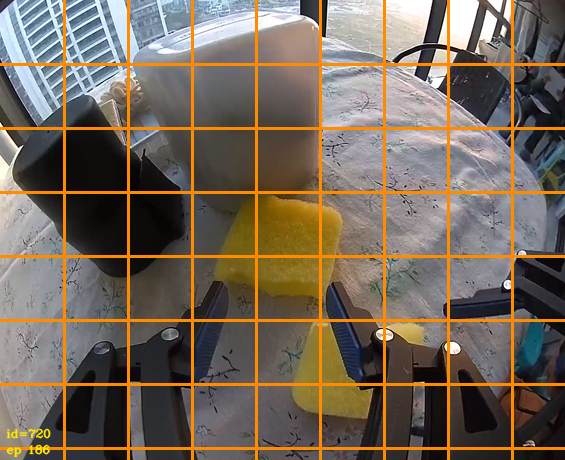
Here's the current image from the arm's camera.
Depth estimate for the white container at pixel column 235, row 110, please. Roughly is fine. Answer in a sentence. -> I'd say 111 mm.
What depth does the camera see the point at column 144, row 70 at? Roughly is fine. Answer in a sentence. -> It's roughly 90 mm from the lens.
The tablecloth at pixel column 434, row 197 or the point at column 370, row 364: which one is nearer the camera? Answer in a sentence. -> The point at column 370, row 364 is closer to the camera.
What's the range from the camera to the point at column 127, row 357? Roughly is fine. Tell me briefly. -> Close to 64 mm.
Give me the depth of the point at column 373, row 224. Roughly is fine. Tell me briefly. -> About 176 mm.
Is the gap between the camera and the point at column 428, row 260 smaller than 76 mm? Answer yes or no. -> No
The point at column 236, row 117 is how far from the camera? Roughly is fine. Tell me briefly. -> Close to 114 mm.
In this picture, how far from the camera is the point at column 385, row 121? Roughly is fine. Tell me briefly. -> About 239 mm.
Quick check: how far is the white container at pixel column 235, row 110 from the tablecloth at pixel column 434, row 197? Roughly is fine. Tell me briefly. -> 184 mm or so.
